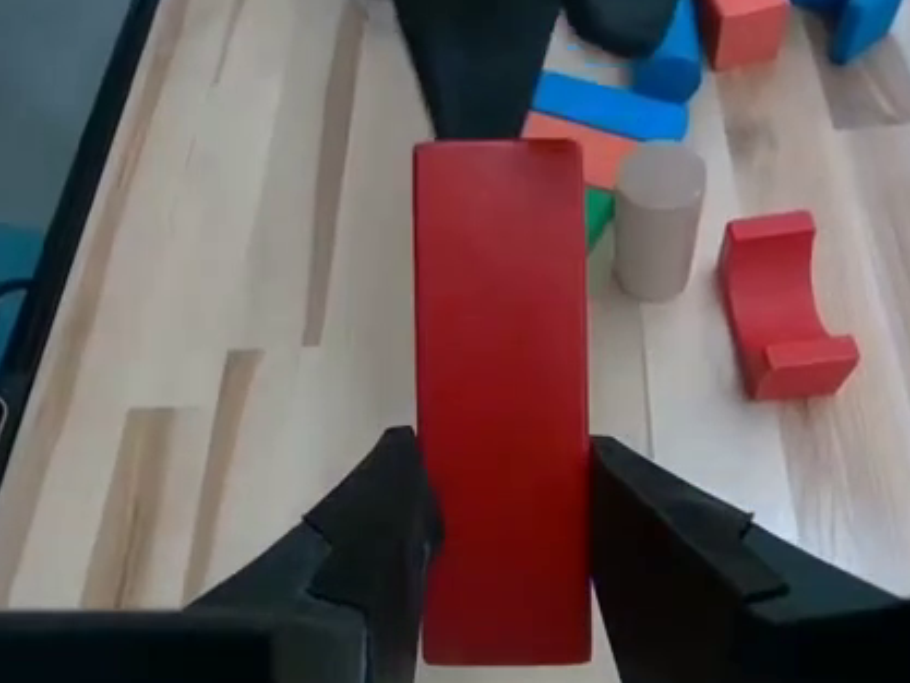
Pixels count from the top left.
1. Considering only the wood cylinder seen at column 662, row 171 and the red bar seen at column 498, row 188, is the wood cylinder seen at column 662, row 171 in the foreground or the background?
The background
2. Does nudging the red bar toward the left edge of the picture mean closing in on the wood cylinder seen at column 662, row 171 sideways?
No
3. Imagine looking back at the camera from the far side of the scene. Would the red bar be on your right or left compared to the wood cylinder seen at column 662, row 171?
Right
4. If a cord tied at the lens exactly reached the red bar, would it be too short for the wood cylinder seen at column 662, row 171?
Yes
